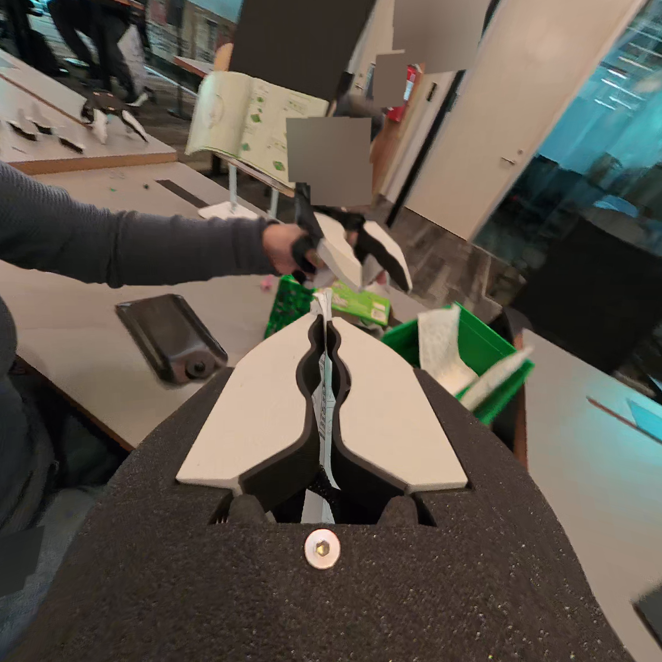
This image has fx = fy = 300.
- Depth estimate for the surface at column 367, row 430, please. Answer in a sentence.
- It's roughly 7.4 cm from the lens.
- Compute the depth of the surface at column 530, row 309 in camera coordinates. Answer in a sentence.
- It's about 115.7 cm away.
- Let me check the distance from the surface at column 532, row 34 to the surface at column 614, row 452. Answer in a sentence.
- I get 385.6 cm.
